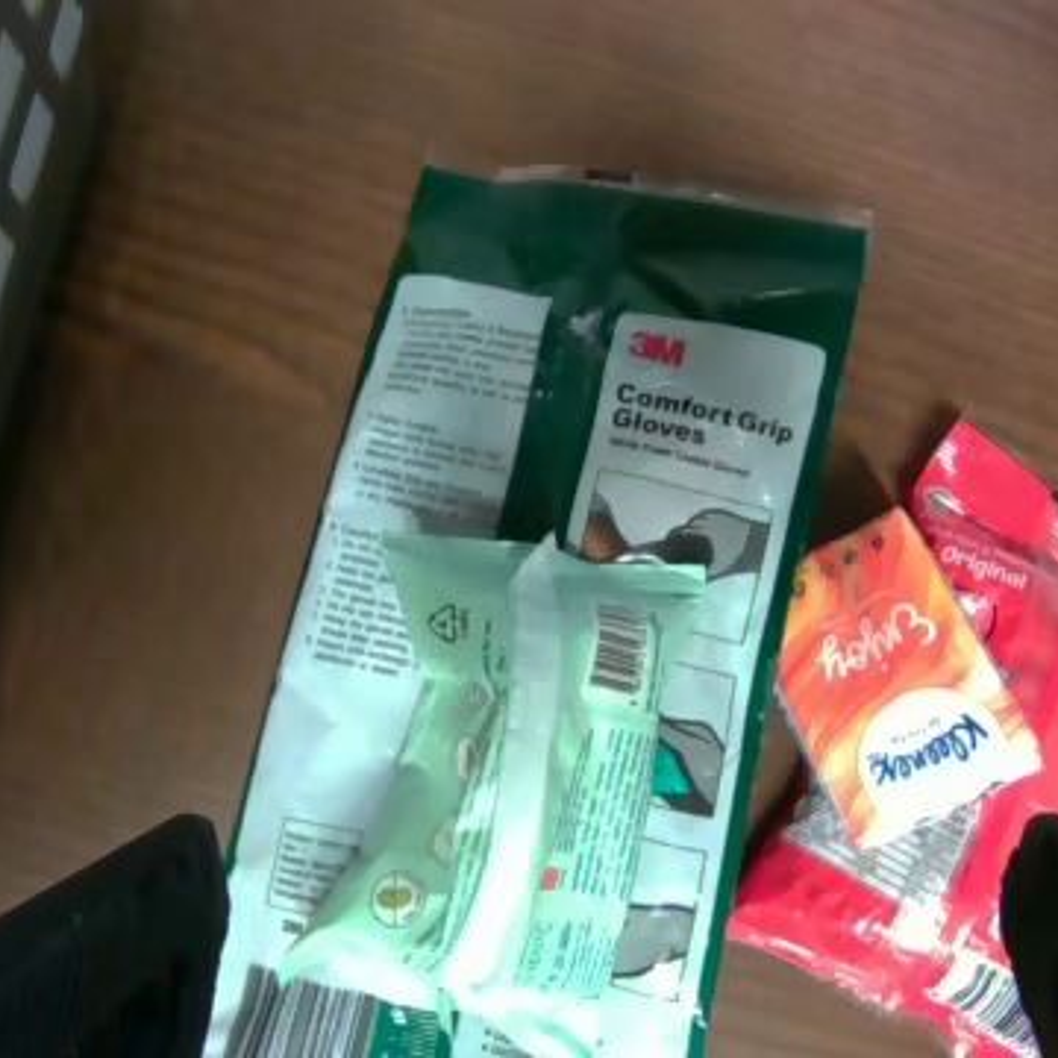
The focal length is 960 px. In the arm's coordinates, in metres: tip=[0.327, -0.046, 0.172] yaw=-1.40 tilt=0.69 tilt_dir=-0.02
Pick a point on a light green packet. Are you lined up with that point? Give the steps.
Light green packet: pixel (471, 912)
Spot straight below the gripper: (513, 797)
Error right in the image ≈ -0.009 m
Error up in the image ≈ -0.026 m
Image right, in the arm's axes = (cos(yaw), sin(yaw)) = (cos(-1.40), sin(-1.40)) = (0.170, -0.985)
Image up, in the arm's axes = (-sin(yaw), cos(yaw)) = (0.985, 0.170)
Move = error right × image right + error up × image up = -0.009 × (0.170, -0.985) + (-0.026) × (0.985, 0.170) = (-0.027, 0.004) m
Goal = tip + move = (0.327, -0.046) + (-0.027, 0.004) = (0.300, -0.042) m
Distance to move = √((-0.027)² + 0.004²) = 0.027 m
Lined up (within 0.02 m)? 0.027 ≥ 0.02, so no
